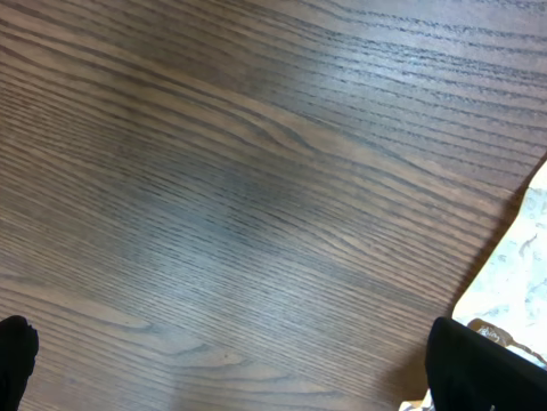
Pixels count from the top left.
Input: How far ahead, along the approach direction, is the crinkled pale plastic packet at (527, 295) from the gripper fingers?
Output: Looks like 3.2 inches.
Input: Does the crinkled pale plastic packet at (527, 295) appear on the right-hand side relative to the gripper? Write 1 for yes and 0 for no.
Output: 1
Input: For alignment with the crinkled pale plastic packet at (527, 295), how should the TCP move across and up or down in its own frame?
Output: Move 6.2 inches to the right and 2.1 inches down.
